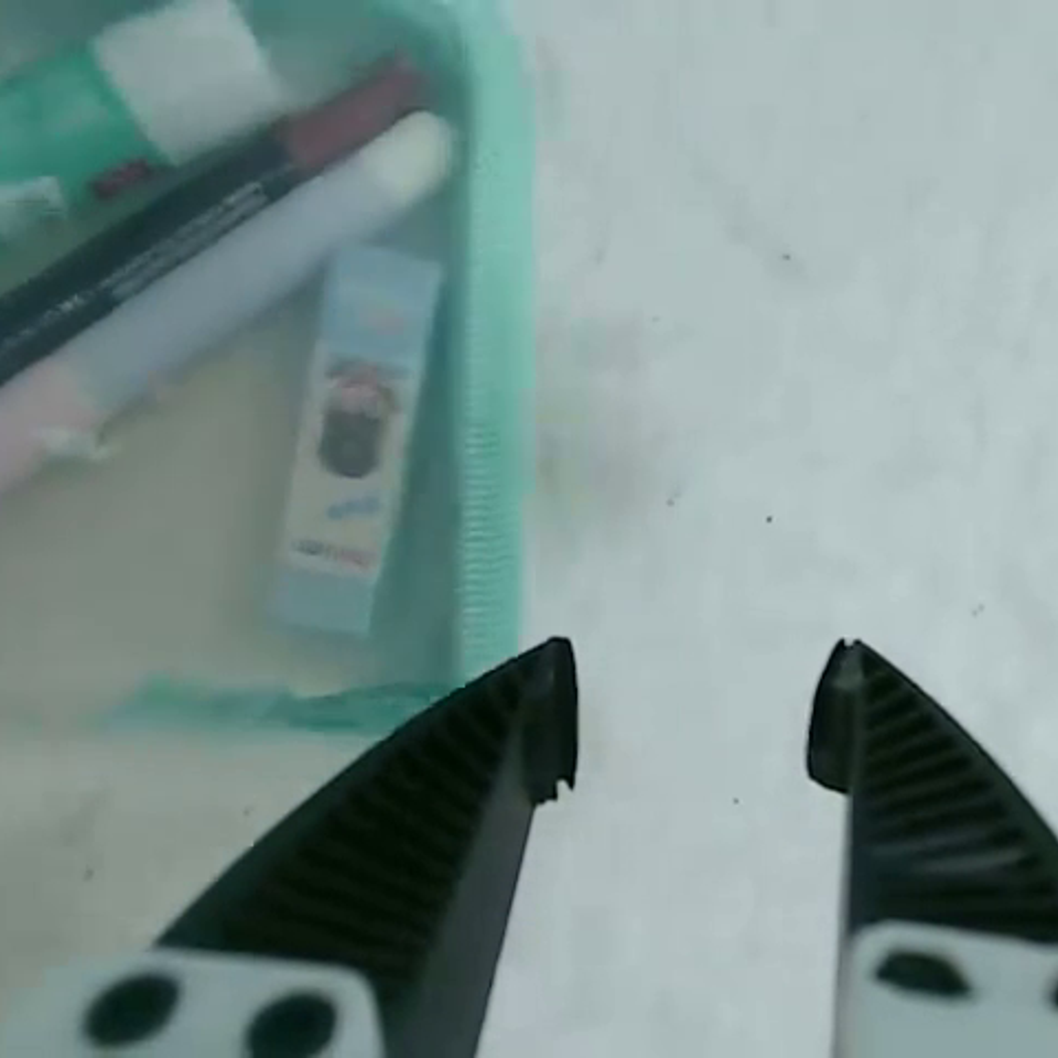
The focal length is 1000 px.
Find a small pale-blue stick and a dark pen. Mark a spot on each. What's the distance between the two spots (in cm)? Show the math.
Small pale-blue stick: pixel (351, 441), depth ≈ 17.9 cm
Dark pen: pixel (146, 250), depth ≈ 17.5 cm
Gap across the image ≈ 4.8 cm
Depth gap = 17.9 - 17.5 = 0.4 cm
Distance = √(gap across the image² + depth gap²) = √(4.8² + 0.4²) = 4.8 cm
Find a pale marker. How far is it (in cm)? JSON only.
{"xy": [234, 287], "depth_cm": 17.7}
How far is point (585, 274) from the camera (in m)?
0.19
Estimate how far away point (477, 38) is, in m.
0.18
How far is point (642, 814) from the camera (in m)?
0.19
